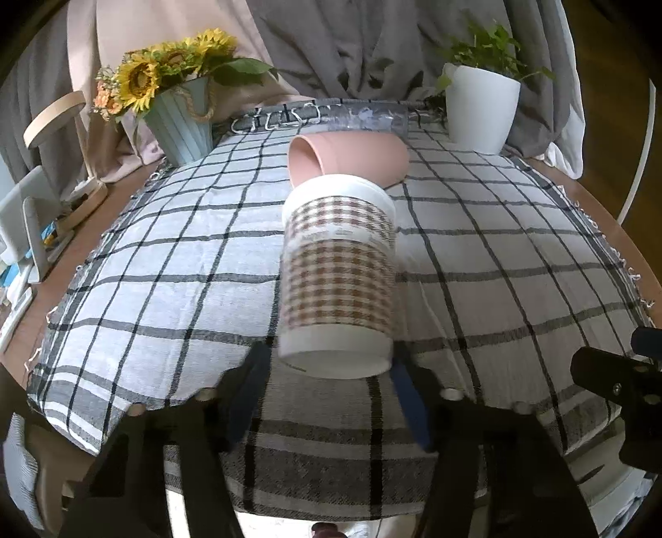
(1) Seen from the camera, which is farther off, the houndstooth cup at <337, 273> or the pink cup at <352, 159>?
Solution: the pink cup
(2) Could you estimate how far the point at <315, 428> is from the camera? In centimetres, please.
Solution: 11.1 cm
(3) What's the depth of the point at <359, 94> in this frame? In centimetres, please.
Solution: 44.7 cm
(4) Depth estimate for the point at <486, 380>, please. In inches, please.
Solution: 4.6 in
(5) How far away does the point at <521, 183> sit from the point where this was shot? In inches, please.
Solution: 10.5 in
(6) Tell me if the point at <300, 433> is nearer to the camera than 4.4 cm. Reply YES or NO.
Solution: NO
